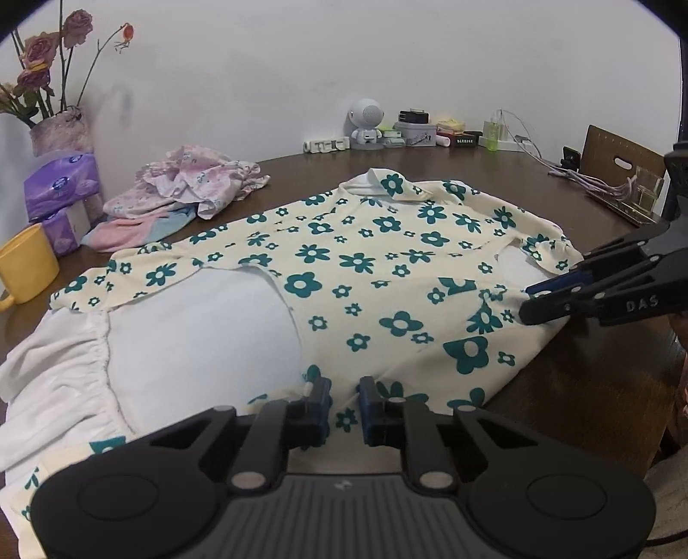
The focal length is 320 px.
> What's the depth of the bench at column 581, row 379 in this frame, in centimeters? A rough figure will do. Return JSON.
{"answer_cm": 17}
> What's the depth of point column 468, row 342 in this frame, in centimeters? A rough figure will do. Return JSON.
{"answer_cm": 19}
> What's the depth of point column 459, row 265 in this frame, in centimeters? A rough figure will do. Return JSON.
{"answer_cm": 27}
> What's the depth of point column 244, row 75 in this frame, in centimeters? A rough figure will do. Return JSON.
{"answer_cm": 53}
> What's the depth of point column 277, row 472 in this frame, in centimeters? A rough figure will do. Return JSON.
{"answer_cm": 6}
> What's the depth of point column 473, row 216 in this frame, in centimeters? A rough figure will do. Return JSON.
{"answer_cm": 35}
